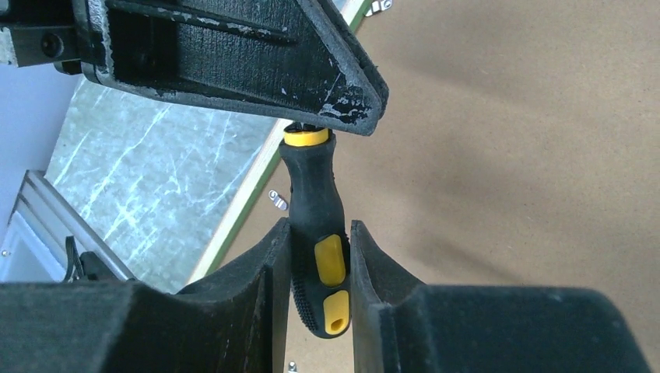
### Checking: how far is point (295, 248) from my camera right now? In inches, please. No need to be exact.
5 in

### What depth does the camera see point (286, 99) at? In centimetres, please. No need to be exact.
11 cm

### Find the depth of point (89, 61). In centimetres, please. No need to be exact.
9 cm

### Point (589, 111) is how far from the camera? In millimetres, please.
197 mm

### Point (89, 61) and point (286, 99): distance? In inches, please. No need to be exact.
2 in

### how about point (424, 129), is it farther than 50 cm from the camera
no

